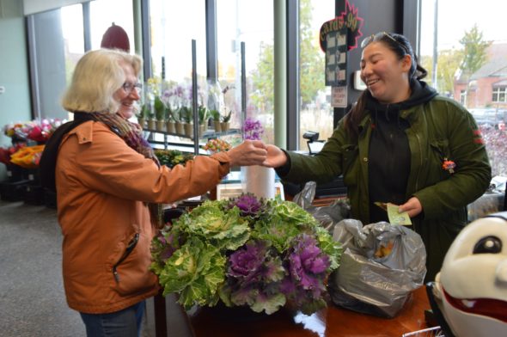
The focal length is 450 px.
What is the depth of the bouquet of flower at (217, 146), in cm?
262.7
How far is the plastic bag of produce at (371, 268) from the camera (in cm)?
119.8
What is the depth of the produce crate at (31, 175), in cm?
636.3
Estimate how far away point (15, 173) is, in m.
6.52
